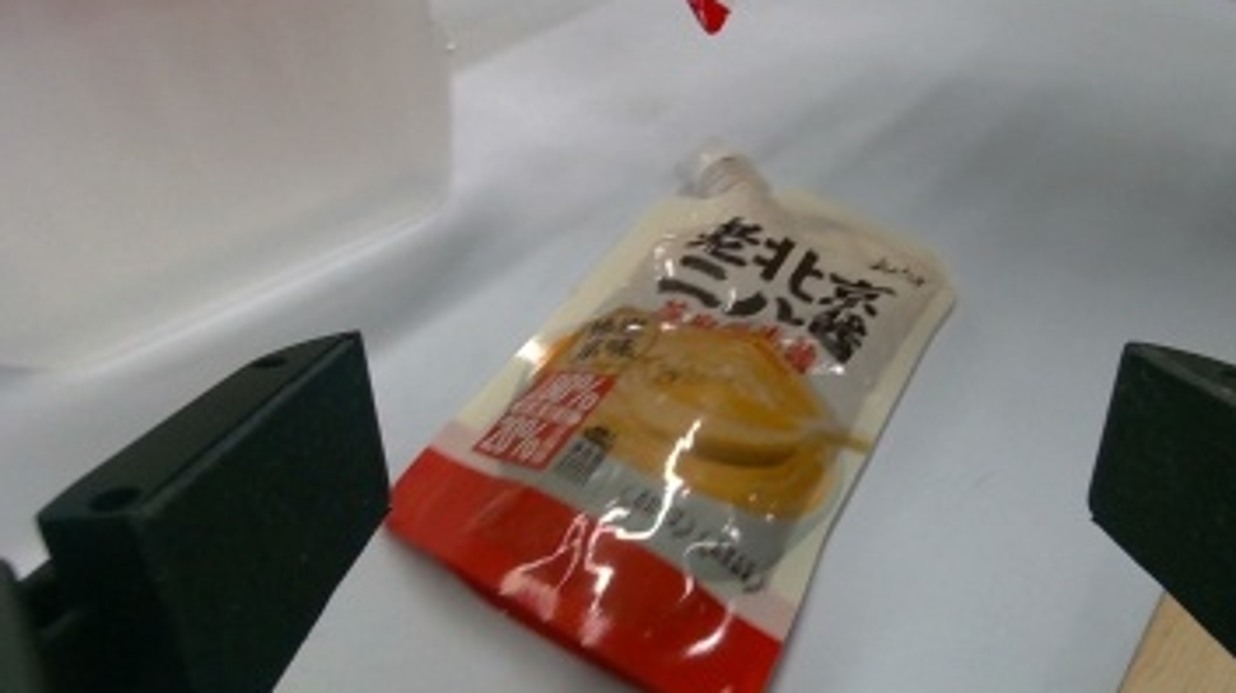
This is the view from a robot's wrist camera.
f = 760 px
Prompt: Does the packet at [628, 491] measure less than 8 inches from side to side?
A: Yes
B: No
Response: A

